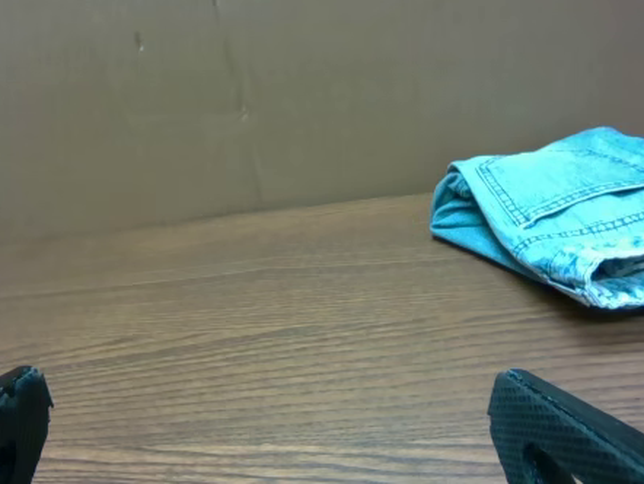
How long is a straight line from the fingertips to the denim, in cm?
39.2 cm.
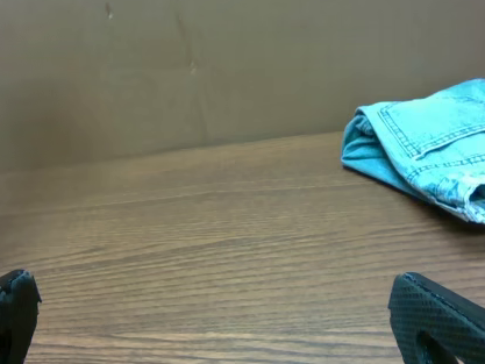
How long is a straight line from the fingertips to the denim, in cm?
39.2 cm.
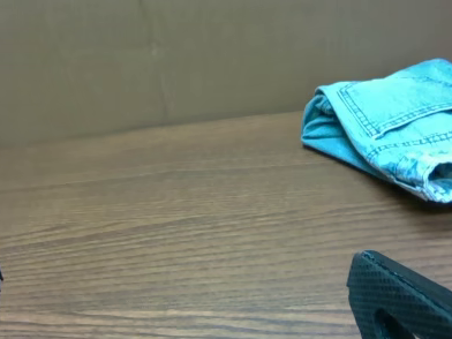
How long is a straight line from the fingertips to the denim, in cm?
39.2 cm.
